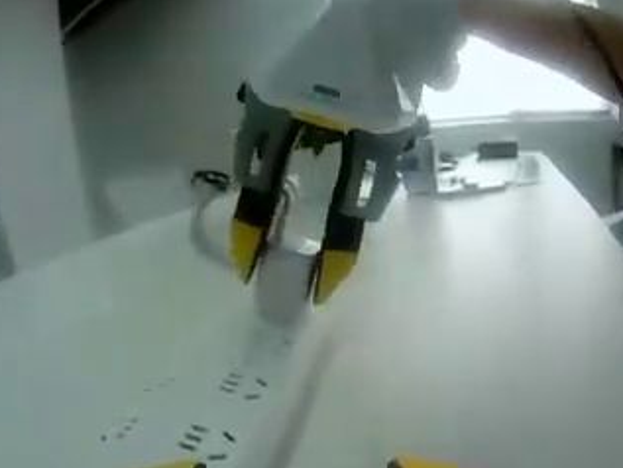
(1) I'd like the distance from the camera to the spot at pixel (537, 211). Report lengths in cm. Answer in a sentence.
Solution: From the lens, the spot at pixel (537, 211) is about 57.4 centimeters away.
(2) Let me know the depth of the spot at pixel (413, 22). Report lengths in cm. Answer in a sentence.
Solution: The estimated depth of the spot at pixel (413, 22) from the camera is 14.2 centimeters.
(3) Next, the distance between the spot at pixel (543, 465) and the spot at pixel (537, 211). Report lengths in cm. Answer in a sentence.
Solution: The straight-line distance between the spot at pixel (543, 465) and the spot at pixel (537, 211) is 51.3 centimeters.
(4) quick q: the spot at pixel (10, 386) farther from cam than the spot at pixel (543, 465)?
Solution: Yes.
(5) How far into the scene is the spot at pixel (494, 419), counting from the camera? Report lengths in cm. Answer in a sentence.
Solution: The distance from the camera to the spot at pixel (494, 419) comes out to 18.2 centimeters.
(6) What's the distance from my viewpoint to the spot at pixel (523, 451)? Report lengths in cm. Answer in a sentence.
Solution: The spot at pixel (523, 451) lies at roughly 15.6 centimeters from the camera.
